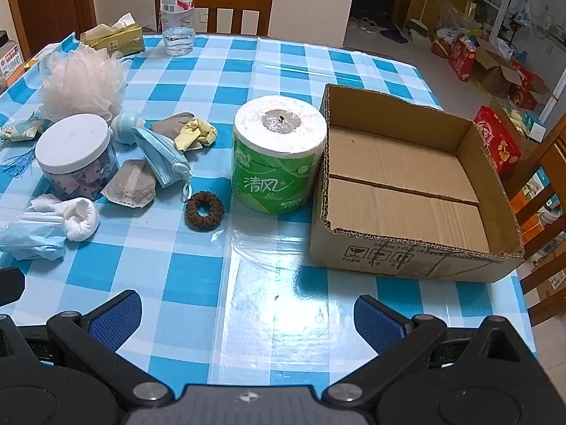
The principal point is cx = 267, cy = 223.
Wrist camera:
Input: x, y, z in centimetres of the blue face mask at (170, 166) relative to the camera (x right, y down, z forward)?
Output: (-9.3, -6.4, 37.8)
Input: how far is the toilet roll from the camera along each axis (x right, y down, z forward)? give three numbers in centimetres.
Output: (2.9, -8.7, 32.4)
